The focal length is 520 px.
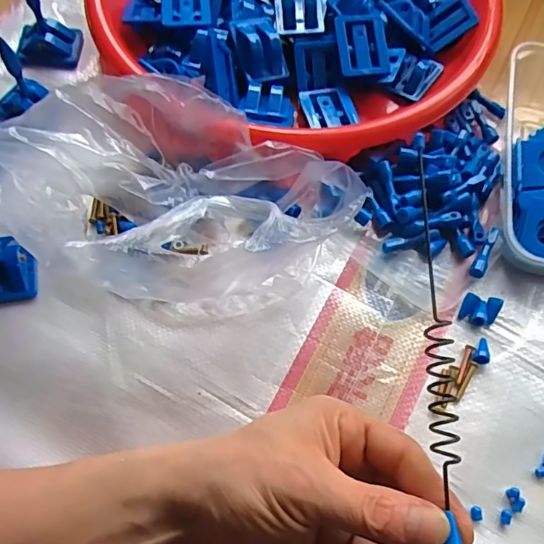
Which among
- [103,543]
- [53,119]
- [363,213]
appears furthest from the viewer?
[363,213]

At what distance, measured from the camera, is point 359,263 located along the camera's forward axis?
13.50 inches

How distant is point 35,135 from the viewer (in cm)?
29.5

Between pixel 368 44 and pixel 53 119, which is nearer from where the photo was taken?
pixel 53 119

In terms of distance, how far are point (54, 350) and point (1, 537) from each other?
113 millimetres

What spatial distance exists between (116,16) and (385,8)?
200 mm

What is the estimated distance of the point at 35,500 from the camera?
222 millimetres

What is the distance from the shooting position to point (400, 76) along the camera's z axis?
0.402 metres

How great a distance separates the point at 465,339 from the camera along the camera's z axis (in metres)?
0.319

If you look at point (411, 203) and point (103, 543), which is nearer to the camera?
point (103, 543)

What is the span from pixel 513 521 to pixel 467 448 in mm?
44

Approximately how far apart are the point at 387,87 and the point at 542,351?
0.725ft

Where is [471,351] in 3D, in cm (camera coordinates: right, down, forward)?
(12.1, 4.9, 31.3)

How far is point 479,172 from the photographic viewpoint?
1.189 ft

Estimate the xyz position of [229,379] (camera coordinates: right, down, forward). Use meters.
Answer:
(-0.025, 0.064, 0.299)

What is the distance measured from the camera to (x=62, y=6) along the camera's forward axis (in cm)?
44.5

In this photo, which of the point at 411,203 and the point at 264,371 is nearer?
the point at 264,371

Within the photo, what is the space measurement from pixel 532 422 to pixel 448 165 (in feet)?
0.563

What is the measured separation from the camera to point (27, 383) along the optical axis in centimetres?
29.6

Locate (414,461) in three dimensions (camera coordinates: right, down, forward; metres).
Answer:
(0.062, 0.083, 0.219)

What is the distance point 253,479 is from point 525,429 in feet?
0.581

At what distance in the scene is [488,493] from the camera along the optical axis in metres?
0.276

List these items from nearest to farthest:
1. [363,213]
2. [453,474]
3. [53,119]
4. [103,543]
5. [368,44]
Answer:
1. [103,543]
2. [453,474]
3. [53,119]
4. [363,213]
5. [368,44]
